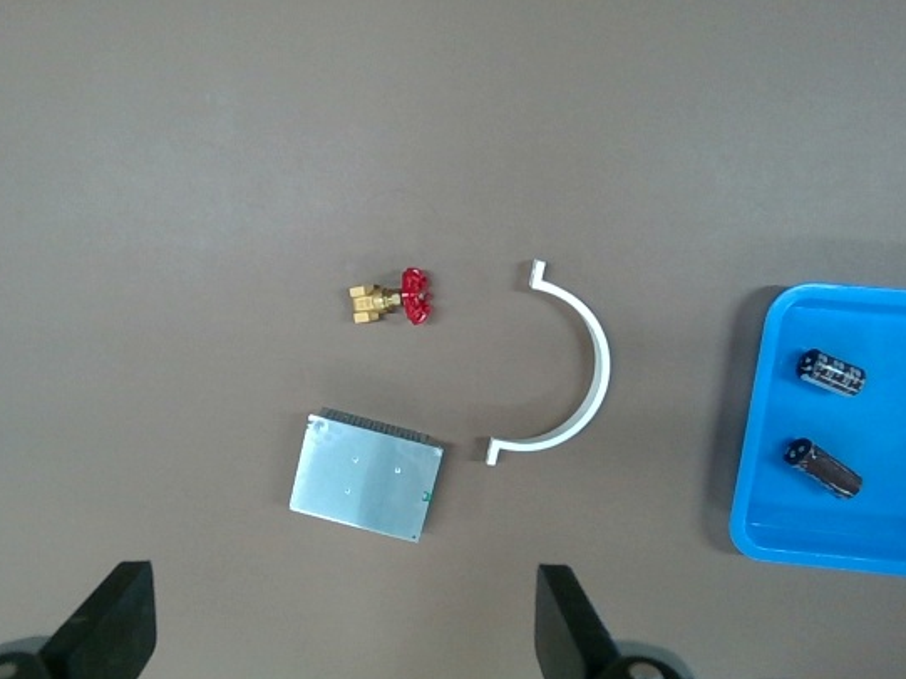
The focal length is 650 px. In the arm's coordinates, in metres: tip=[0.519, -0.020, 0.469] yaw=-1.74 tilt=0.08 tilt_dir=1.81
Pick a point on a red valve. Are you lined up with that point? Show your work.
Red valve: at (416, 280)
Spot straight below the gripper: (411, 359)
Gap right in the picture ≈ 0.005 m
Gap up in the picture ≈ 0.076 m
Picture right, in the arm's axes = (cos(yaw), sin(yaw)) = (cos(-1.74), sin(-1.74)) = (-0.168, -0.986)
Picture up, in the arm's axes = (-sin(yaw), cos(yaw)) = (0.986, -0.168)
Move = gap right × picture right + gap up × picture up = 0.005 × (-0.168, -0.986) + 0.076 × (0.986, -0.168) = (0.074, -0.018) m
New position = tip + move = (0.519, -0.020) + (0.074, -0.018) = (0.593, -0.038) m
Distance to move = √(0.074² + (-0.018)²) = 0.076 m
Lined up (within 0.02 m)? 0.076 ≥ 0.02, so no
